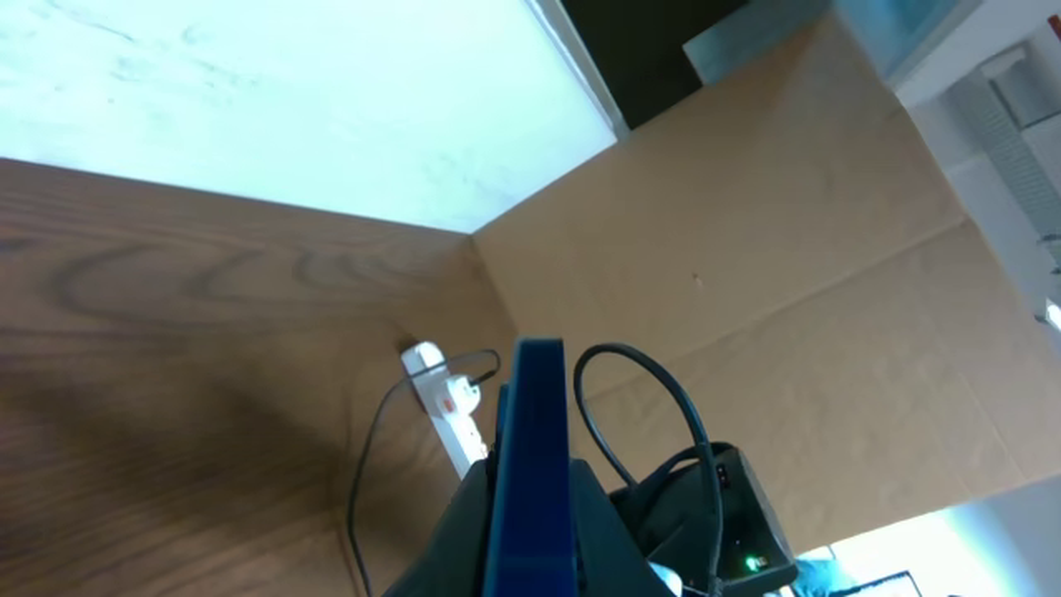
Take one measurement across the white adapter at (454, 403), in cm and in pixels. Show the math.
Physical size: about 6.8 cm
Endpoints: (430, 416), (478, 391)
Size in pixels = sqrt((478 - 430)^2 + (416 - 391)^2) = 54 px
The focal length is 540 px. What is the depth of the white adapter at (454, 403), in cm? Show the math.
Distance = focal length * physical size / size in pixels = 540 * 6.8 / 54 = 68.0 cm
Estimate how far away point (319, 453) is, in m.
0.500
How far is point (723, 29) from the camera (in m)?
0.930
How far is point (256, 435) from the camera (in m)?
0.449
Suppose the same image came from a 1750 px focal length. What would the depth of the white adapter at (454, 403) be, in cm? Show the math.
Distance = focal length * physical size / size in pixels = 1750 * 6.8 / 54 = 220.4 cm
